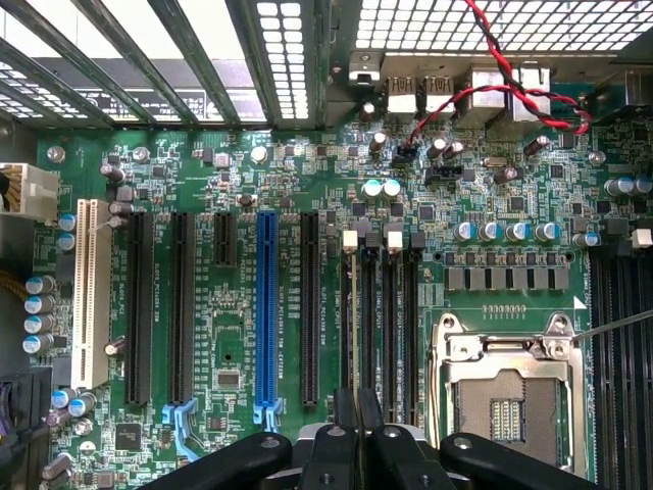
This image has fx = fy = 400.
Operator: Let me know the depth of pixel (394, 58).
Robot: 0.170 meters
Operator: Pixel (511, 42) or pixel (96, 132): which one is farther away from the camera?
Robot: Pixel (96, 132)
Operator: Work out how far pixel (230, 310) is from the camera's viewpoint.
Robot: 0.196 meters
